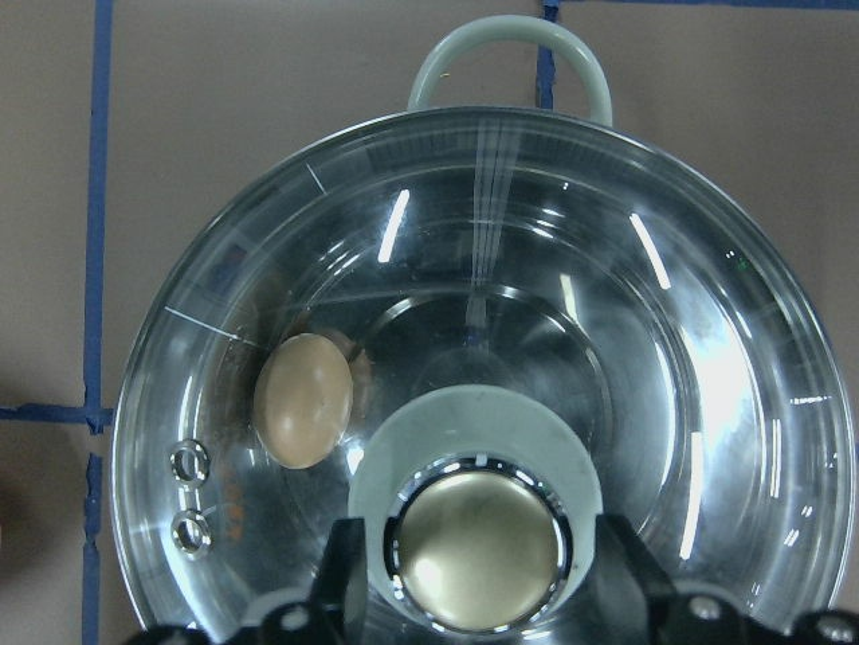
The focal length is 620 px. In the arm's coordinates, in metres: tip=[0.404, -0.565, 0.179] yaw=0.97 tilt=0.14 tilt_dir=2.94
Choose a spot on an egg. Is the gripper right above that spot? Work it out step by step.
Egg: pixel (302, 395)
Where the gripper would land: (479, 551)
Offset right in the image ≈ -0.072 m
Offset up in the image ≈ 0.033 m
Image right, in the arm's axes = (cos(yaw), sin(yaw)) = (cos(0.97), sin(0.97)) = (0.565, 0.825)
Image up, in the arm's axes = (-sin(yaw), cos(yaw)) = (-0.825, 0.565)
Move = offset right × image right + offset up × image up = -0.072 × (0.565, 0.825) + 0.033 × (-0.825, 0.565) = (-0.068, -0.041) m
New position = tip + move = (0.404, -0.565) + (-0.068, -0.041) = (0.336, -0.606) m
Distance to move = √((-0.068)² + (-0.041)²) = 0.079 m
Lined up (within 0.02 m)? 0.079 ≥ 0.02, so no
